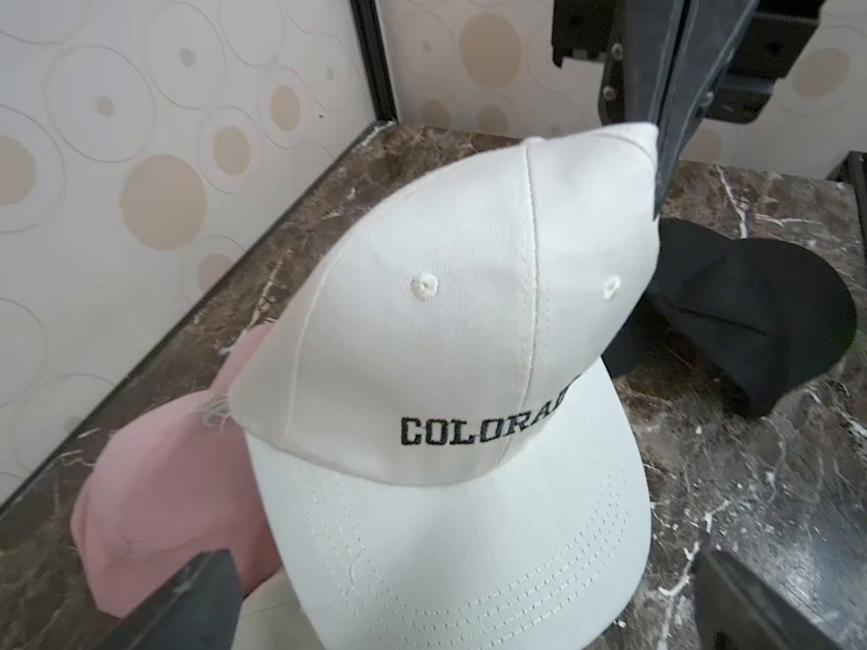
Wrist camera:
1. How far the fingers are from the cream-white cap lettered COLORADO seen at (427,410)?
It measures 0.064 m.
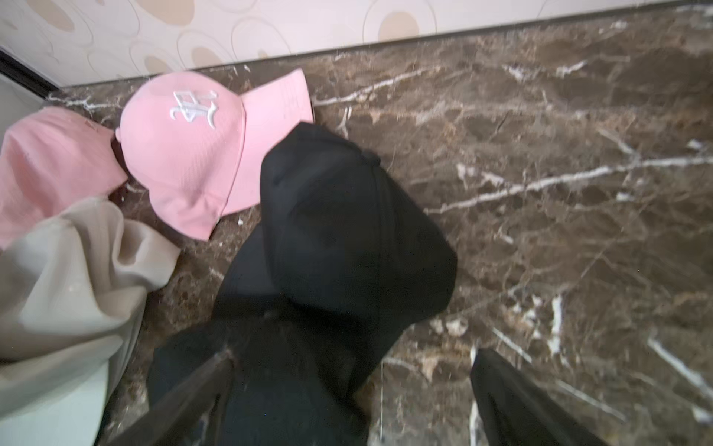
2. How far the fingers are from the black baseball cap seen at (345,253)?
It measures 0.073 m.
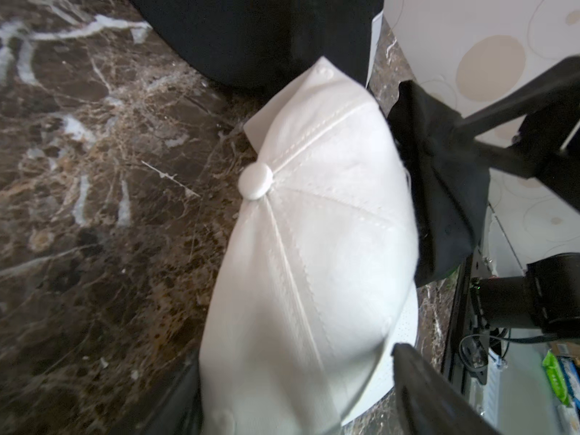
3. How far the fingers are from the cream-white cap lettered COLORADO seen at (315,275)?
It measures 0.035 m.
